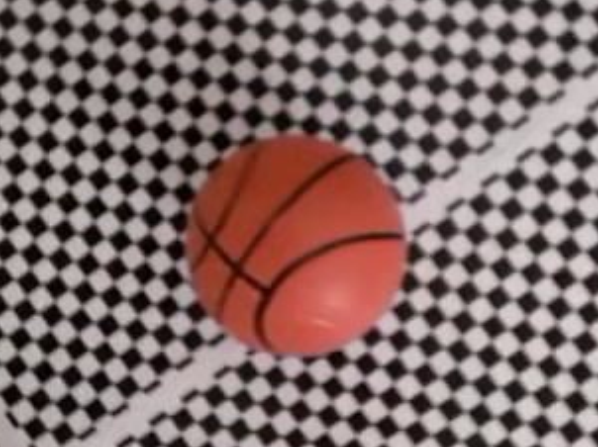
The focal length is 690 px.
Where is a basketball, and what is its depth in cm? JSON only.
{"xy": [298, 240], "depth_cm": 17.0}
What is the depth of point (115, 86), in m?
0.220
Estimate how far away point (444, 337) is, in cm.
22.4
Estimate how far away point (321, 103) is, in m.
0.220
